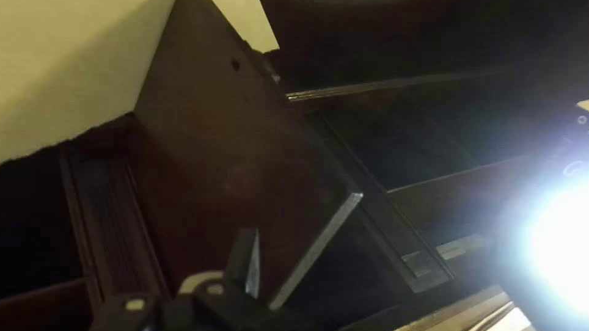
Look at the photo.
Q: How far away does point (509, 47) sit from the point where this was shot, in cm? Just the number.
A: 55.7
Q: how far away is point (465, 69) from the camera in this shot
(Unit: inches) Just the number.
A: 21.6
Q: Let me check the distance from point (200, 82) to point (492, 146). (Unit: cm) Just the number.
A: 41.0
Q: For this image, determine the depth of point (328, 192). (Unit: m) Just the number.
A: 0.199
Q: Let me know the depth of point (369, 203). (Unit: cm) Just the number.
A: 39.0
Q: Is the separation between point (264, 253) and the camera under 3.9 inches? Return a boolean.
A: false
